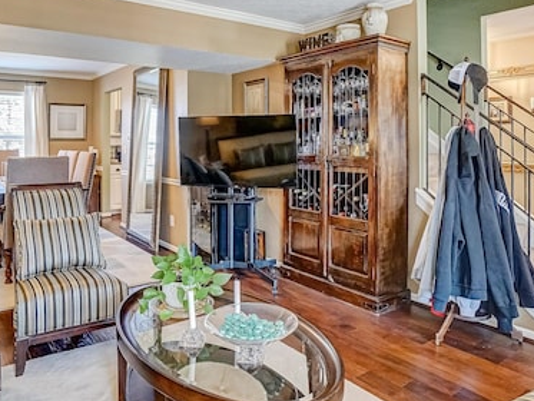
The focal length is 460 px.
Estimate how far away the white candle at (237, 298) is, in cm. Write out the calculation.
Endpoints: (236, 277), (237, 314)
Real size ~ 16.8 cm
Apparent size = sqrt((237 - 236)**2 + (314 - 277)**2) = 37 px
Distance = focal length * real size / apparent size = 460 * 16.8 / 37 = 208.9 cm
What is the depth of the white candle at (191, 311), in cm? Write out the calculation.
Endpoints: (190, 288), (193, 329)
Real size ~ 18.1 cm
Apparent size = sqrt((193 - 190)**2 + (329 - 288)**2) = 41 px
Distance = focal length * real size / apparent size = 460 * 18.1 / 41 = 203.1 cm
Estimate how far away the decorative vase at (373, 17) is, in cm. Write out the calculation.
Endpoints: (374, 2), (374, 35)
Real size ~ 26.2 cm
Apparent size = 35 - 2 = 33 px
Distance = focal length * real size / apparent size = 460 * 26.2 / 33 = 365.2 cm
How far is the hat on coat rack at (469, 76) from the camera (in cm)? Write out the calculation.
Endpoints: (474, 62), (474, 103)
Real size ~ 28.0 cm
Apparent size = 103 - 62 = 41 px
Distance = focal length * real size / apparent size = 460 * 28.0 / 41 = 314.1 cm
